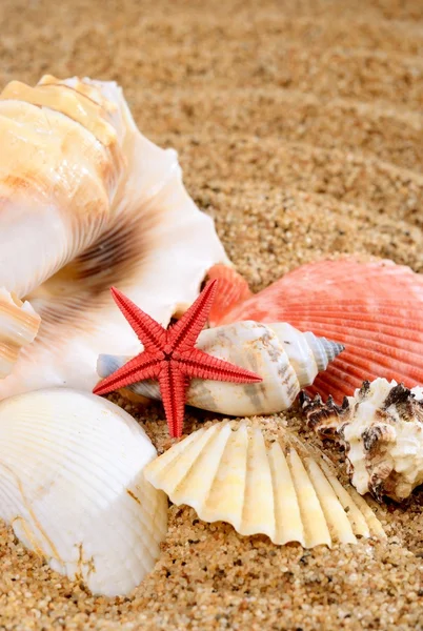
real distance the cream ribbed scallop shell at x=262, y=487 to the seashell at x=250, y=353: 3 centimetres.
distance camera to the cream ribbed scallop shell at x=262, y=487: 22 centimetres.
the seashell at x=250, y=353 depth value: 23 centimetres.
